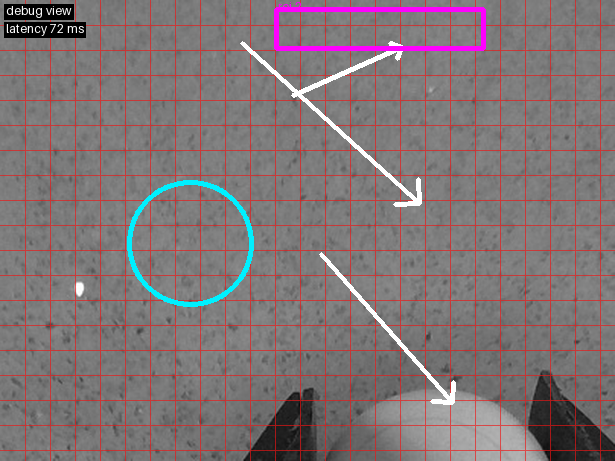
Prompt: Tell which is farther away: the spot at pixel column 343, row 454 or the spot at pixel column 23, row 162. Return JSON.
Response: {"result": "spot at pixel column 23, row 162"}

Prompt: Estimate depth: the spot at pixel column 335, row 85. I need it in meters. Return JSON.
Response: {"result_m": 0.293}

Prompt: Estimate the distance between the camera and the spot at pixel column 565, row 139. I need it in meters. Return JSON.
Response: {"result_m": 0.271}

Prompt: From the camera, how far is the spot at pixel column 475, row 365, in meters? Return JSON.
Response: {"result_m": 0.204}

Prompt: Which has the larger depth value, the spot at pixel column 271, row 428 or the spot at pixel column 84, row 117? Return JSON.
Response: {"result": "spot at pixel column 84, row 117"}

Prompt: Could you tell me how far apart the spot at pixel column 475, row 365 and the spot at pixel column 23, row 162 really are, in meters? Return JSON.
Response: {"result_m": 0.198}

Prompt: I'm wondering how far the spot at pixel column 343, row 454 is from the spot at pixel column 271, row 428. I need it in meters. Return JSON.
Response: {"result_m": 0.011}

